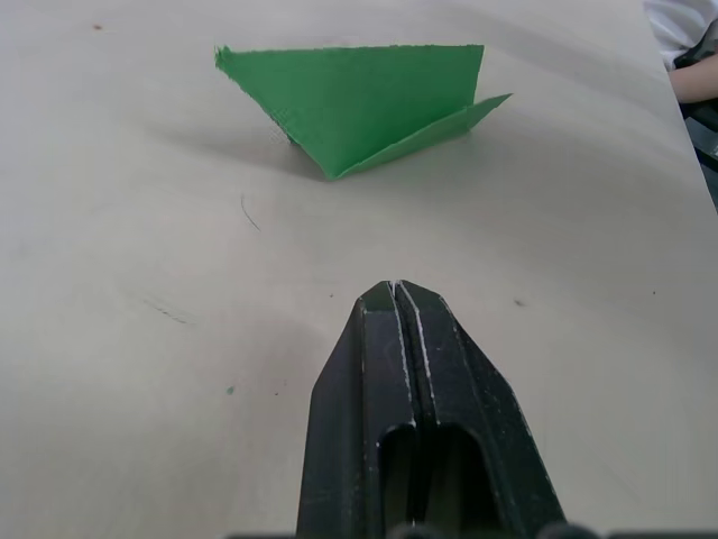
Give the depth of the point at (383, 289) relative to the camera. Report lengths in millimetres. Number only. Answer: 87
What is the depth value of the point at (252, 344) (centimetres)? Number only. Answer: 12.8
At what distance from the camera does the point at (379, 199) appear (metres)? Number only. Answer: 0.184
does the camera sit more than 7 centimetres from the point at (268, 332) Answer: Yes.
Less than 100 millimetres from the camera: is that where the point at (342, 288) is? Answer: No.
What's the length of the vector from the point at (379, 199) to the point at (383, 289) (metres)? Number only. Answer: 0.102
